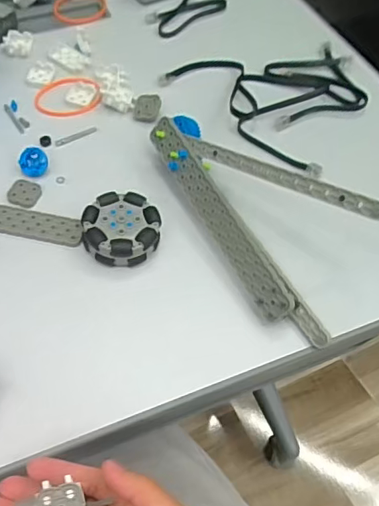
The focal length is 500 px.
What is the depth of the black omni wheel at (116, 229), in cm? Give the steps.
Endpoints: (80, 224), (162, 224)
Actual size: about 6.5 cm
Size in the image = 162 - 80 = 82 px
Distance = focal length * actual size / size in the image = 500 * 6.5 / 82 = 39.6 cm
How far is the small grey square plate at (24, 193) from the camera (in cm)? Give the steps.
Endpoints: (6, 193), (41, 193)
Actual size: about 3.0 cm
Size in the image = 41 - 6 = 35 px
Distance = focal length * actual size / size in the image = 500 * 3.0 / 35 = 42.9 cm
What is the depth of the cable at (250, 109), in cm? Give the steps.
Endpoints: (169, 71), (317, 174)
Actual size: about 18.0 cm
Size in the image = sqrt((317 - 169)^2 + (174 - 71)^2) = 180 px
Distance = focal length * actual size / size in the image = 500 * 18.0 / 180 = 50.0 cm
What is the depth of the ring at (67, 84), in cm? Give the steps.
Endpoints: (33, 99), (101, 95)
Actual size: about 6.6 cm
Size in the image = sqrt((101 - 33)^2 + (99 - 95)^2) = 68 px
Distance = focal length * actual size / size in the image = 500 * 6.6 / 68 = 48.5 cm
